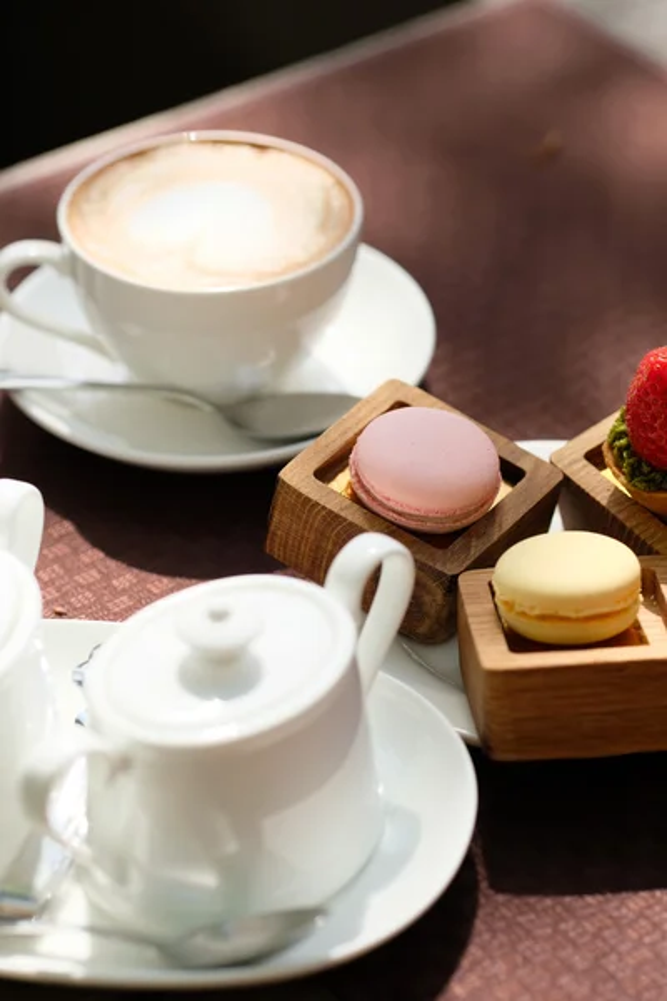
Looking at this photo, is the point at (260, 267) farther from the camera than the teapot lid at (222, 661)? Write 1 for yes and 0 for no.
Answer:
1
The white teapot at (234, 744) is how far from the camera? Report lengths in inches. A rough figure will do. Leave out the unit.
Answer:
21
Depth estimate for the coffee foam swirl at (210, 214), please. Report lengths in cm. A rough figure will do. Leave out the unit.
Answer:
77
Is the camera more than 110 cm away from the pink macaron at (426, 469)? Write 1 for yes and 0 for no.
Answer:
0
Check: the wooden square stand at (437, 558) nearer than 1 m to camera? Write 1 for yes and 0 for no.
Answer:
1
